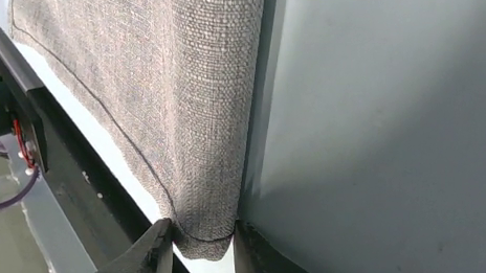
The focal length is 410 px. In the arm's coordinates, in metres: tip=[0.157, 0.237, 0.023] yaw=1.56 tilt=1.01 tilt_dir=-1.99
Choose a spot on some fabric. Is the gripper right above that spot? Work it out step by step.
Fabric: pixel (140, 14)
Spot straight below the gripper: (201, 218)
Offset right in the picture ≈ -0.047 m
Offset up in the picture ≈ 0.062 m
Picture right, in the arm's axes = (cos(yaw), sin(yaw)) = (cos(1.56), sin(1.56)) = (0.011, 1.000)
Picture up, in the arm's axes = (-sin(yaw), cos(yaw)) = (-1.000, 0.011)
Move = offset right × picture right + offset up × picture up = -0.047 × (0.011, 1.000) + 0.062 × (-1.000, 0.011) = (-0.063, -0.046) m
Goal = tip + move = (0.157, 0.237) + (-0.063, -0.046) = (0.094, 0.191) m
Distance to move = √((-0.063)² + (-0.046)²) = 0.078 m
Lined up (within 0.02 m)? 0.078 ≥ 0.02, so no
